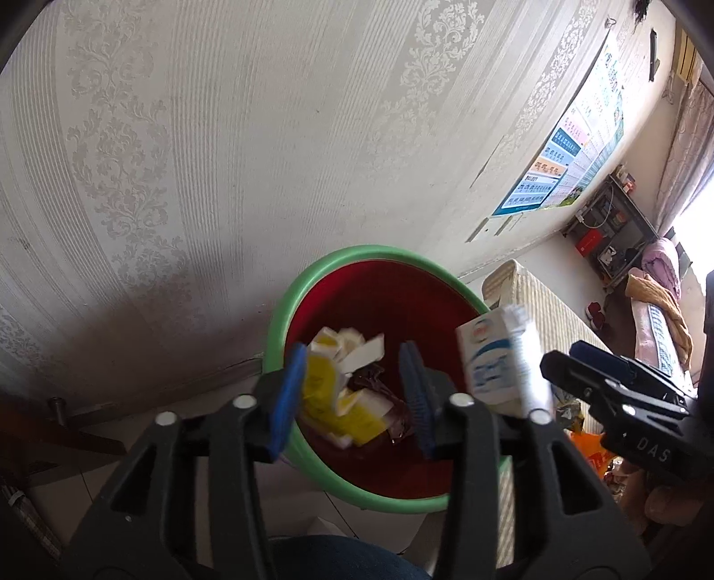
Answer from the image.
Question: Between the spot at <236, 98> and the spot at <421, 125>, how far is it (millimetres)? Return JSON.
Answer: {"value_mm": 195}

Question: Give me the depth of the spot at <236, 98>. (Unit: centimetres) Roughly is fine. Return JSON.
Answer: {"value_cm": 15}

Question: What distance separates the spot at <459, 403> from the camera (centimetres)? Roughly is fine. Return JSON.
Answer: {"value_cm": 7}

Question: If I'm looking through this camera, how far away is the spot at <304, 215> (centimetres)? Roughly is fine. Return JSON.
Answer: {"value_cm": 29}

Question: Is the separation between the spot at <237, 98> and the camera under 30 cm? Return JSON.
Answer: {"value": true}

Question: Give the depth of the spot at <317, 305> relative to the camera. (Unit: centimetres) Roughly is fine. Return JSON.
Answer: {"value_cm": 27}

